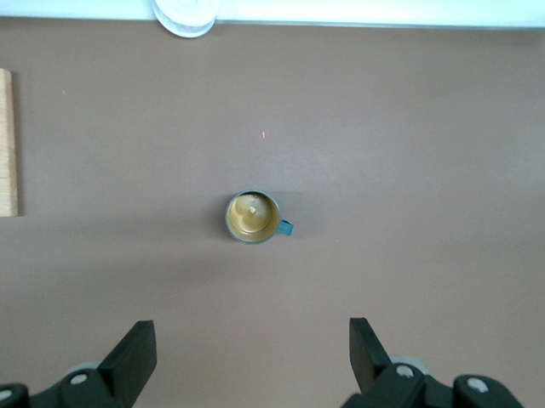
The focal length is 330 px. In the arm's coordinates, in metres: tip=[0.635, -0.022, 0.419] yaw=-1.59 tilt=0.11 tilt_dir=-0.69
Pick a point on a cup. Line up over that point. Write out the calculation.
Cup: pixel (253, 217)
Spot straight below the gripper: (250, 231)
Gap right in the image ≈ 0.004 m
Gap up in the image ≈ 0.026 m
Image right, in the arm's axes = (cos(yaw), sin(yaw)) = (cos(-1.59), sin(-1.59)) = (-0.019, -1.000)
Image up, in the arm's axes = (-sin(yaw), cos(yaw)) = (1.000, -0.019)
Move = gap right · image right + gap up · image up = 0.004 · (-0.019, -1.000) + 0.026 · (1.000, -0.019) = (0.026, -0.004) m
New position = tip + move = (0.635, -0.022) + (0.026, -0.004) = (0.661, -0.026) m
Length of the move = √(0.026² + (-0.004)²) = 0.026 m
Lined up to begin with (within 0.02 m)? 0.026 ≥ 0.02, so no
